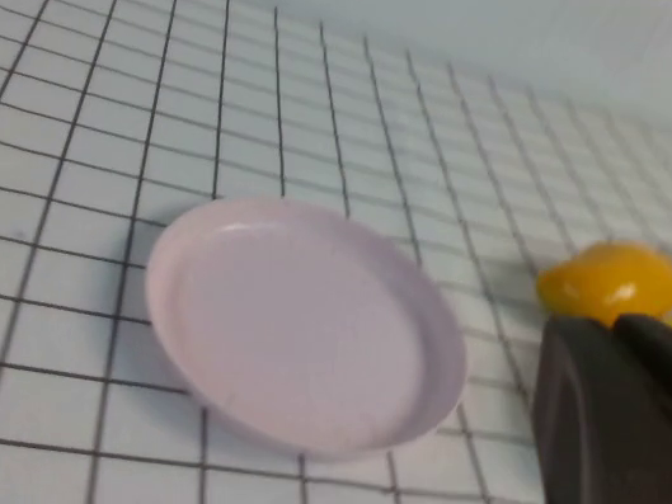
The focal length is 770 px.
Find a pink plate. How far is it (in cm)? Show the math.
Location: (296, 320)
Edges: (151, 254), (454, 405)
Size in the image = √((454 - 151)² + (405 - 254)²) = 339 px
Actual size ≈ 18.0 cm
Depth = focal length × actual size / size in the image = 770 × 18.0 / 339 = 40.9 cm
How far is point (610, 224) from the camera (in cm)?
66.9
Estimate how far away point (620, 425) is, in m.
0.08
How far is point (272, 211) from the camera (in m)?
0.49
